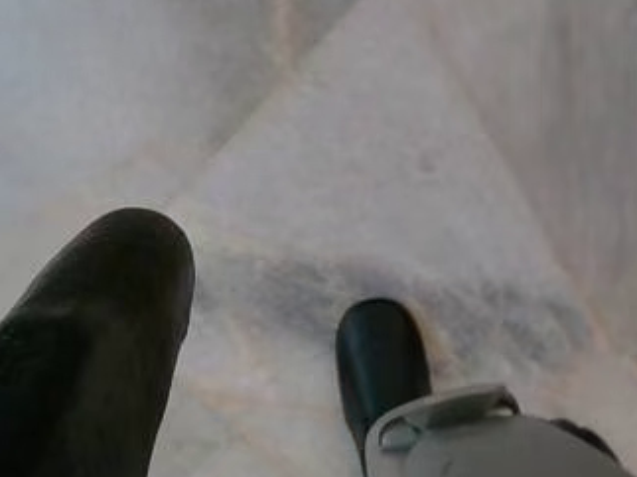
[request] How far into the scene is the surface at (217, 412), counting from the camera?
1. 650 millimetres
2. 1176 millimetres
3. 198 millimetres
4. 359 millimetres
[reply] 1
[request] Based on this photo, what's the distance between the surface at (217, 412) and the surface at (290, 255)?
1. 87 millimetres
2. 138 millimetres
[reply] 2
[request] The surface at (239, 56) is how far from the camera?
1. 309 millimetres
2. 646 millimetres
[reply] 2
